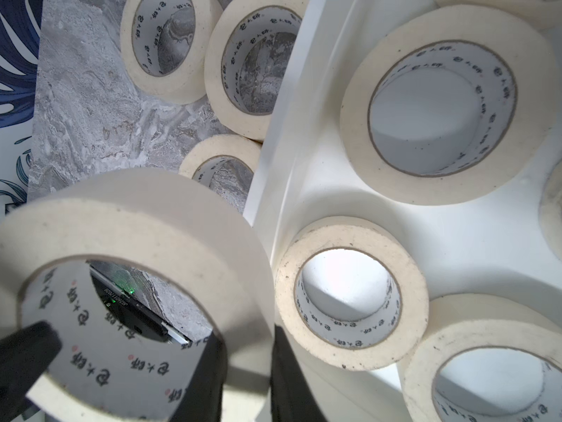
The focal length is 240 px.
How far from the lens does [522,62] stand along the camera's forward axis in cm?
16.3

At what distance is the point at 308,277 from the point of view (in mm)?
244

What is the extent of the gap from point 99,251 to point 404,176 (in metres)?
0.191

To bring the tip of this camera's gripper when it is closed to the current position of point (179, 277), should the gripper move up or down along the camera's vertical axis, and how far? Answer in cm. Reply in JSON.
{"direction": "up", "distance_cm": 2.9}

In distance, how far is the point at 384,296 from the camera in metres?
0.230

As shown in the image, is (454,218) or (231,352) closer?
(231,352)

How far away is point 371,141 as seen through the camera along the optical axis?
0.189 m

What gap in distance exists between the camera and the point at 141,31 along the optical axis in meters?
0.259

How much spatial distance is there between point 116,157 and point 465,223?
14.90 inches

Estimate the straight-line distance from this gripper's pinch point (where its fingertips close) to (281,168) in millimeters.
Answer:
114

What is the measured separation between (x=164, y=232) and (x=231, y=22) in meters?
0.237

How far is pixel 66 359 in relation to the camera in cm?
9.6

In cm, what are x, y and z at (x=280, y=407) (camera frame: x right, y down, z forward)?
(-0.1, 5.0, 6.6)

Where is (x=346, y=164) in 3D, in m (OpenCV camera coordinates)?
(0.057, -0.039, 0.224)

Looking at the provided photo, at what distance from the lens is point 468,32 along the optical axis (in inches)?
6.59

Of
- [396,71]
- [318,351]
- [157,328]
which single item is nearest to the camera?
[396,71]

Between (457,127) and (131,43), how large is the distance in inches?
13.51

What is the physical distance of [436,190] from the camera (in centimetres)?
18.2

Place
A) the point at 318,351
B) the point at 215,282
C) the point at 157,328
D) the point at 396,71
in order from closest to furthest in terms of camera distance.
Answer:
the point at 215,282, the point at 396,71, the point at 318,351, the point at 157,328

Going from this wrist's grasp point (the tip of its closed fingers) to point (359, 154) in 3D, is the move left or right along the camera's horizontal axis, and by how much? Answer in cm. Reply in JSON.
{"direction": "right", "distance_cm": 7.2}

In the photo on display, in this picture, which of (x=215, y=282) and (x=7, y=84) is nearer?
(x=215, y=282)

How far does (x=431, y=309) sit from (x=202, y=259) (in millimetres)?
209

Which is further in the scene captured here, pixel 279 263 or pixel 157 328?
pixel 157 328

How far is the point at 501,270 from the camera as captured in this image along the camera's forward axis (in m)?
0.208

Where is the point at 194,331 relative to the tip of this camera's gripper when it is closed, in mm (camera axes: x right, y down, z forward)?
(-101, 96, 202)

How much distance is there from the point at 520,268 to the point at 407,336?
0.317 feet

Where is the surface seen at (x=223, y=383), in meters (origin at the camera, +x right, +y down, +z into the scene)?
(-0.021, 0.058, 0.084)
